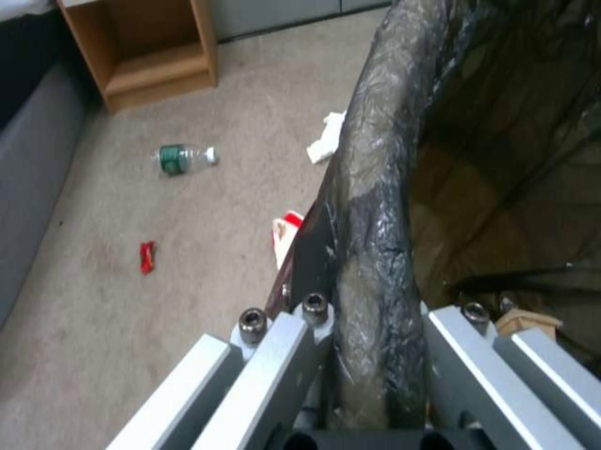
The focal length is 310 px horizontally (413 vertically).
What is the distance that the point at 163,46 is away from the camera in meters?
1.163

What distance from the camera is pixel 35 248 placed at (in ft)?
2.423

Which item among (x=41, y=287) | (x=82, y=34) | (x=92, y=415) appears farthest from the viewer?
(x=82, y=34)

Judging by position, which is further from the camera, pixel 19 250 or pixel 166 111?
pixel 166 111

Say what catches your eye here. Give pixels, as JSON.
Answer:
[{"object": "red-and-white wrapper", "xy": [285, 232]}]

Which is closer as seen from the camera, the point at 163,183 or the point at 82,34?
the point at 163,183

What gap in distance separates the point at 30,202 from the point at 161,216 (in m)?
0.327

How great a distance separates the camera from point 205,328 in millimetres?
582

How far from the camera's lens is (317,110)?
925 millimetres

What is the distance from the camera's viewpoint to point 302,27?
1.270 meters

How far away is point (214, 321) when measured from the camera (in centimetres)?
58.4

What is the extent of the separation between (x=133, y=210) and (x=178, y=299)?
0.277 meters

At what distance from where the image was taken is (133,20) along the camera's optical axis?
43.32 inches

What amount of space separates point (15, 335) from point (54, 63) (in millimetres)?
643

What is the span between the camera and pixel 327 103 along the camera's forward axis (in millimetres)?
940

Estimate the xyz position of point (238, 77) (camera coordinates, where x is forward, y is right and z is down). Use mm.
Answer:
(1099, -219, -408)

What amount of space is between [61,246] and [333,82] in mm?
844

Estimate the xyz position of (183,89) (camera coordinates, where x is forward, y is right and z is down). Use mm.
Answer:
(1063, -406, -364)
